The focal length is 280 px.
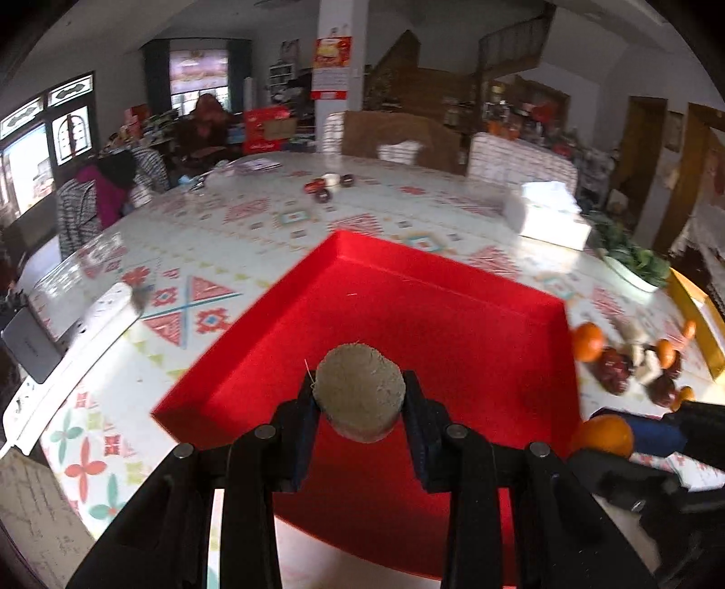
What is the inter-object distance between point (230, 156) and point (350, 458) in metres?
3.462

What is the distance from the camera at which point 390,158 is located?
821 mm

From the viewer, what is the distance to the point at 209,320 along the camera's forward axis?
218mm

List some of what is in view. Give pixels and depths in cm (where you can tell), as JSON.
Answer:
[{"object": "pale grey-beige round fruit", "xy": [360, 392], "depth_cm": 9.7}, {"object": "empty red tray", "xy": [434, 290], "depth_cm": 25.6}, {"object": "phone", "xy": [31, 345]}, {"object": "patterned tablecloth", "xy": [254, 236], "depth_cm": 33.0}, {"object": "white tissue box", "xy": [548, 217], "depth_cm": 34.5}]

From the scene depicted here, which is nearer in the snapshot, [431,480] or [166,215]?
[431,480]

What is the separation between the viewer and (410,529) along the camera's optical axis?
110mm

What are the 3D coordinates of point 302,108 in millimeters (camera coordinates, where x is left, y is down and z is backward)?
(569, -1915, -2167)

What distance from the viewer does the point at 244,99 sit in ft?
15.005

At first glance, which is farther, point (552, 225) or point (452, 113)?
point (452, 113)

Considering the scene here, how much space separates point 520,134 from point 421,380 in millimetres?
3044

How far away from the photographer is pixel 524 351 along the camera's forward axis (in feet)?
0.671

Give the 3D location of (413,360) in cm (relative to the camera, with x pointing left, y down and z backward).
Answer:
(-3.8, 3.9, -19.6)

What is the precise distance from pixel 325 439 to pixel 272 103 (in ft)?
10.252

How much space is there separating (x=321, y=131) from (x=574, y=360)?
2719mm

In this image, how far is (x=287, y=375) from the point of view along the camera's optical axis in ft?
0.592

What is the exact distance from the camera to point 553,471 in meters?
0.053

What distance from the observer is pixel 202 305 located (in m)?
0.232

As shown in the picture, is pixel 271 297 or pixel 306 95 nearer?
pixel 271 297
